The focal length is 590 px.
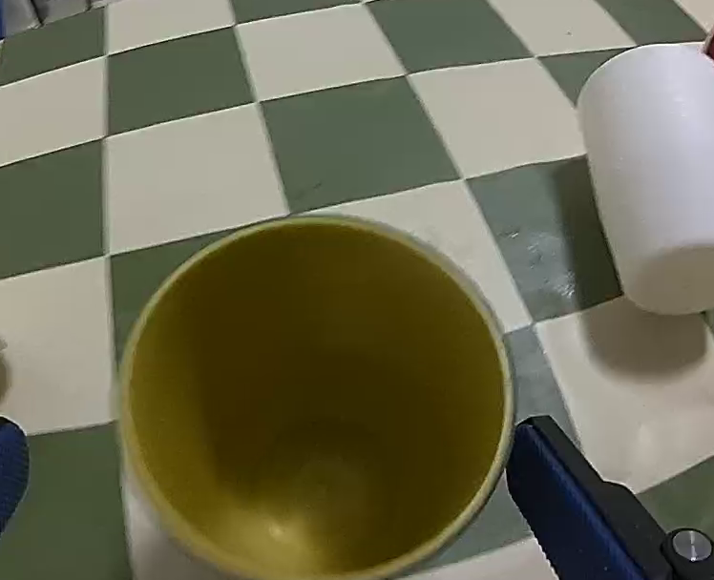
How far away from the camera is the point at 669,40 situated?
0.328 meters

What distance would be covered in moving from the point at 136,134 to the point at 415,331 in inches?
8.30

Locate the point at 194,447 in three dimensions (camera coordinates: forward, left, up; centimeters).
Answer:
(12.3, 3.5, -3.5)

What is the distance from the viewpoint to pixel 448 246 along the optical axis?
0.242 meters

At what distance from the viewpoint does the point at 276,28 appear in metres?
0.319

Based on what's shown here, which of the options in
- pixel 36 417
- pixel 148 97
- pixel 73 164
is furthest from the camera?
pixel 148 97

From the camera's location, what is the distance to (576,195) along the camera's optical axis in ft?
0.845

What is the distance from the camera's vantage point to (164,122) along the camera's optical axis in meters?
0.278

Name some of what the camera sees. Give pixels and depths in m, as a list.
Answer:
- checkered table (165, 136): 0.273 m

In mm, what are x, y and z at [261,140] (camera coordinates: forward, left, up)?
(272, 45, 71)

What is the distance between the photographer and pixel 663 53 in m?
0.202

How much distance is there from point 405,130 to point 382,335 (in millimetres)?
167

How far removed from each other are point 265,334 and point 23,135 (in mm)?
234

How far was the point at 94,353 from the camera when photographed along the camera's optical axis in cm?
21.3

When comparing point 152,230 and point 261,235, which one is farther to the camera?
point 152,230

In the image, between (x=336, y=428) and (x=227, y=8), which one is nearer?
(x=336, y=428)

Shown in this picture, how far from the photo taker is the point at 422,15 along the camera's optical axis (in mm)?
326

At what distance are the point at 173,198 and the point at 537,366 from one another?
0.171 metres
